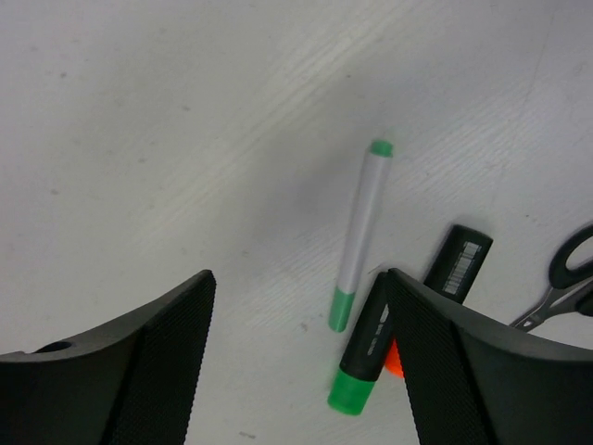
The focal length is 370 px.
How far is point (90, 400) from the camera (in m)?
0.065
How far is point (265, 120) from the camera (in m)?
0.205
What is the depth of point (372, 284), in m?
0.233
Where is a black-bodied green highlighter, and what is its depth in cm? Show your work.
Location: (363, 356)
Endpoints: (351, 336), (386, 351)
Apparent size = sqrt((386 - 351)^2 + (351 - 336)^2) = 38 px
Real size: about 2.4 cm
Depth = focal length * real size / apparent size = 370 * 2.4 / 38 = 23.4 cm
